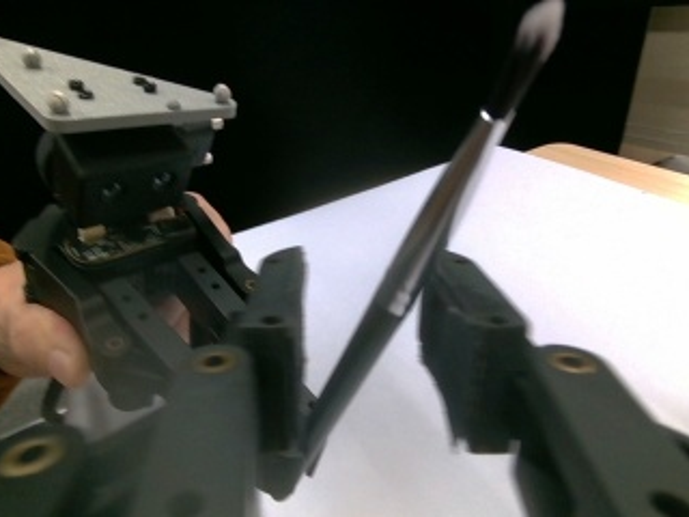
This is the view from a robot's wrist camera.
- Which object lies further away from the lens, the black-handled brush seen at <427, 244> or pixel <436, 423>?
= pixel <436, 423>
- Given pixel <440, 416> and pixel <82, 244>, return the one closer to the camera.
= pixel <82, 244>
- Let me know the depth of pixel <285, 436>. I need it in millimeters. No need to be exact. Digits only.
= 83
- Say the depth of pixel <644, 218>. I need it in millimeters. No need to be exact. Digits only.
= 390
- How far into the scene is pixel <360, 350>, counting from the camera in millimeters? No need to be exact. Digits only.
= 98
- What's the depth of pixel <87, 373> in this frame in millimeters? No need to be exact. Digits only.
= 149
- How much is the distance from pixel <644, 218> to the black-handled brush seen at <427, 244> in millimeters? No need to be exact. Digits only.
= 385
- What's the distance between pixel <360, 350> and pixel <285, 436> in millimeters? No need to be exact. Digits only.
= 24
